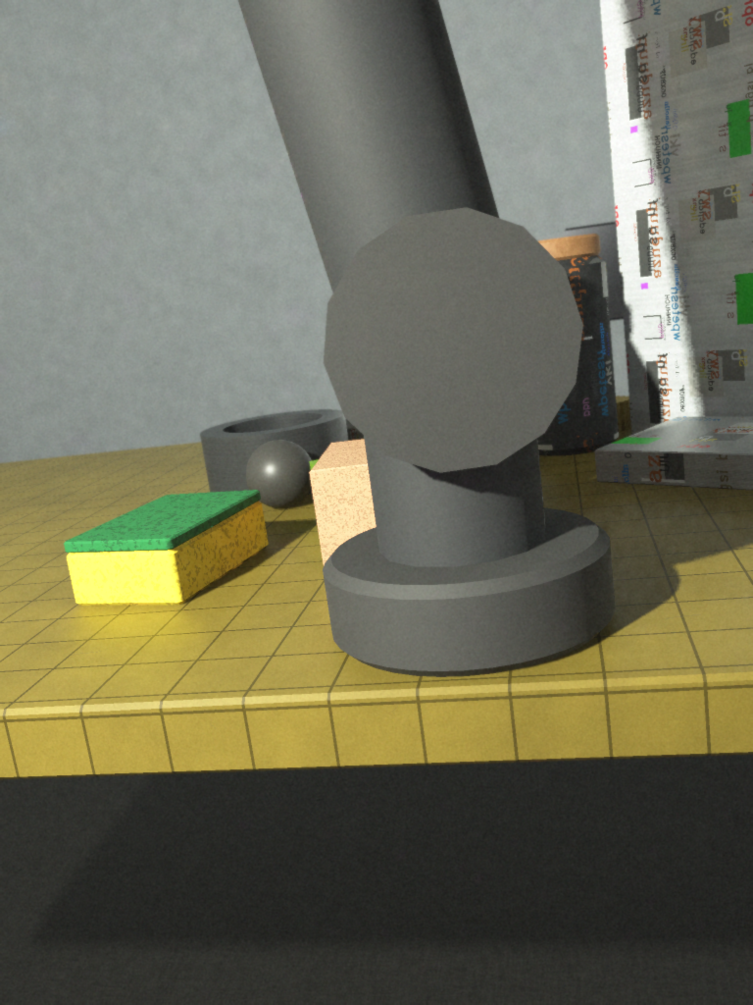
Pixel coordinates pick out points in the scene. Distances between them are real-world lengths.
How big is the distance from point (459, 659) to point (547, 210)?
3.092m

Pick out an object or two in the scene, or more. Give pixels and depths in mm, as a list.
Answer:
- sponge (166, 549): 463 mm

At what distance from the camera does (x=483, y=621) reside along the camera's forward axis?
1.098 ft

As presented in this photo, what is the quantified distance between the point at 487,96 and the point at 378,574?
3.139 meters

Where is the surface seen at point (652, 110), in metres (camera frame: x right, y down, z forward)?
(0.189, -0.269, 0.659)

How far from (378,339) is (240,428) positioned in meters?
0.442

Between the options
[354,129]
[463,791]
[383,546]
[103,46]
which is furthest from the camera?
[103,46]

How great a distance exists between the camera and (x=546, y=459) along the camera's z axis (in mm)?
695

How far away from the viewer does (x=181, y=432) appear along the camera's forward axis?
12.285ft

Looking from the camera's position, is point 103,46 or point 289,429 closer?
point 289,429

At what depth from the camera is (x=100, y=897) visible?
1363 millimetres

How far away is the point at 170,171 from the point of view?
349.4cm

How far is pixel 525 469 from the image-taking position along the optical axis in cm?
35.8

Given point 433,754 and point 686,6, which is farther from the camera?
point 686,6

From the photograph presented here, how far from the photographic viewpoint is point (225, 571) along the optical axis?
509 mm

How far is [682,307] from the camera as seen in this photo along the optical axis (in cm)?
67.8

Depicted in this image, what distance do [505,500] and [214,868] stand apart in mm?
1205

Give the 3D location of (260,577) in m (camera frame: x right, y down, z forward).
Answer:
(-0.060, 0.039, 0.499)
